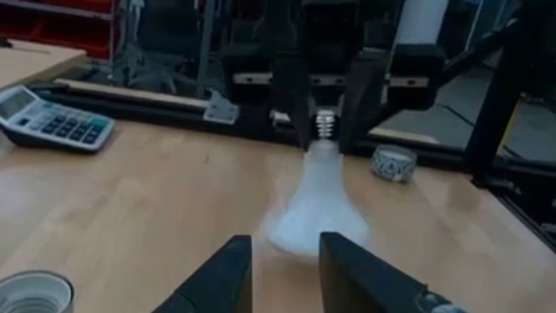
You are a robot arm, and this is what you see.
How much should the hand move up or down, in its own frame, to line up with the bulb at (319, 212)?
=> You'd move 4.1 in down.
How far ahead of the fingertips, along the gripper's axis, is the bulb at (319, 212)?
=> Roughly 9.9 in ahead of the tips.
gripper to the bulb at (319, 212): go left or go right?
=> Hmm, right.
